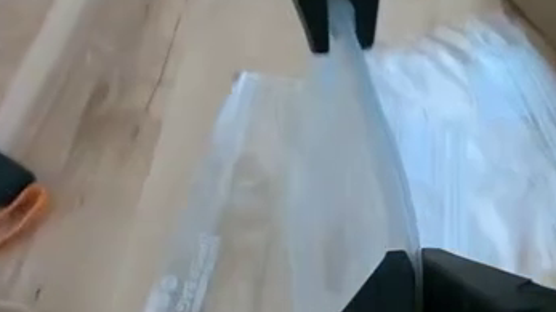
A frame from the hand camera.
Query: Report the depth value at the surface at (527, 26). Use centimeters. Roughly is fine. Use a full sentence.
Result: In camera coordinates, the surface at (527, 26) has a depth of 37 cm.
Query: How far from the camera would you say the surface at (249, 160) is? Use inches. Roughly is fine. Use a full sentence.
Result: The estimated depth of the surface at (249, 160) from the camera is 12 in.
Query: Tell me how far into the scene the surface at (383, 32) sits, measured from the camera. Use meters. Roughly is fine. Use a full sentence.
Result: In camera coordinates, the surface at (383, 32) has a depth of 0.36 m.
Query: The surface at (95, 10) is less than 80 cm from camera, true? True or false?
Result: True.
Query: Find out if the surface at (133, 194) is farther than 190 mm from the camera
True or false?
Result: True.
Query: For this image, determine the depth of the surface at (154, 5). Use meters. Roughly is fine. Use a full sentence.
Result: The surface at (154, 5) is at a depth of 0.37 m.
